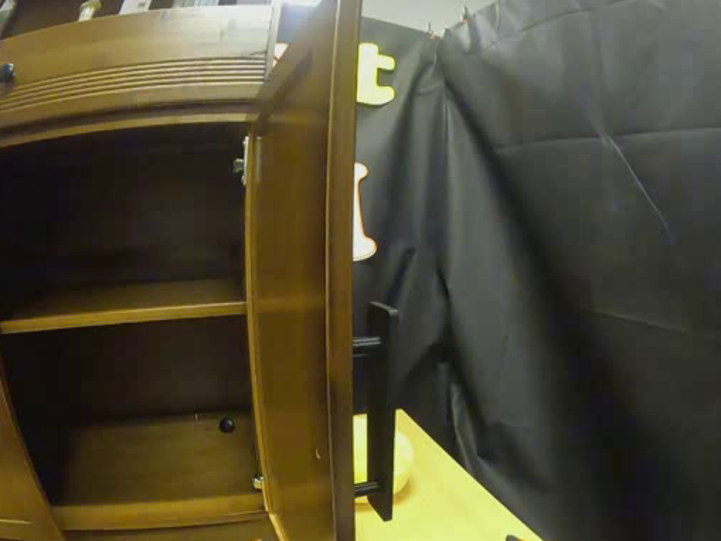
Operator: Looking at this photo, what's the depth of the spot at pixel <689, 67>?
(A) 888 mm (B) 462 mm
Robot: (B)
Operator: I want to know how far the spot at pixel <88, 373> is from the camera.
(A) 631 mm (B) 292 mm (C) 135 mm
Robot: (A)
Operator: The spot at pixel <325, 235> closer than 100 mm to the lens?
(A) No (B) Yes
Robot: (A)
